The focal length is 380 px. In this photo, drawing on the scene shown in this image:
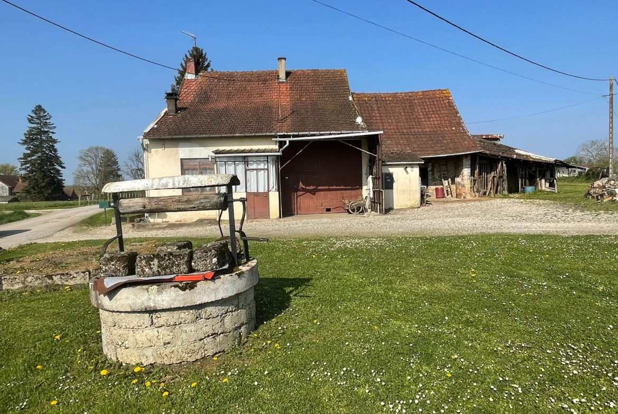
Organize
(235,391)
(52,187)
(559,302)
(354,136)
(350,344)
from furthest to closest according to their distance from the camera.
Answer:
(52,187), (354,136), (559,302), (350,344), (235,391)

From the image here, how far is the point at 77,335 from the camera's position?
4215 mm

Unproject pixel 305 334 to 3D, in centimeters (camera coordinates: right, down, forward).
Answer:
(-4, 135, 399)

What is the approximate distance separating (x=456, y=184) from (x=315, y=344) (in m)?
18.3

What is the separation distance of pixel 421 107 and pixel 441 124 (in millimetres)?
1760

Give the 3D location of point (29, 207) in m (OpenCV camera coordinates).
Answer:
(-24.93, 0.05, 33.66)

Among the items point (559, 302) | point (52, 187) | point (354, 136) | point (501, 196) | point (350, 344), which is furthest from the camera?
point (52, 187)

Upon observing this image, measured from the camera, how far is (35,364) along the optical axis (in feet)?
11.9

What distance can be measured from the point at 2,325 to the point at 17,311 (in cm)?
51

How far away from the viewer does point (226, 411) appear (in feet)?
9.24

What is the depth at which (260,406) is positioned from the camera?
9.37 feet

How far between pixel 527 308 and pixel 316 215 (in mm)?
12247

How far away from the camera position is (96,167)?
57.8 m

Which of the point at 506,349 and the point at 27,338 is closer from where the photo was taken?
the point at 506,349

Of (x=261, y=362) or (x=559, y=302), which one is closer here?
(x=261, y=362)

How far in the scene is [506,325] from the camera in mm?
3949

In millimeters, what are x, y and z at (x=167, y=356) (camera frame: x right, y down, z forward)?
(-1319, 1390, 3512)

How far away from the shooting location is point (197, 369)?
3.43 m

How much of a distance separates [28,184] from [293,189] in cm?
4485

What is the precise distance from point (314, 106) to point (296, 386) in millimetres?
15406

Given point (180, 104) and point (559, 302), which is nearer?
point (559, 302)

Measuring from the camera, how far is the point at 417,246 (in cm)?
781

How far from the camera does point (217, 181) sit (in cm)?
393
